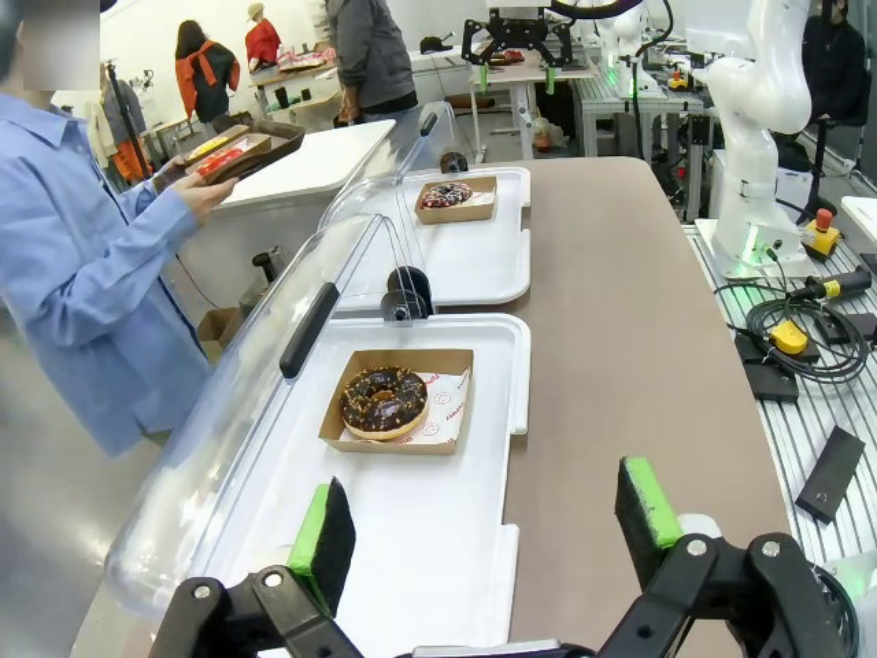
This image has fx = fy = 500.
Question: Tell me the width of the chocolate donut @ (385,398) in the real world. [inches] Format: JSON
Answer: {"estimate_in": 3.5}

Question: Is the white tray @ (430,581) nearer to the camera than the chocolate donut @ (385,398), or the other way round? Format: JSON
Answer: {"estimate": "white tray"}

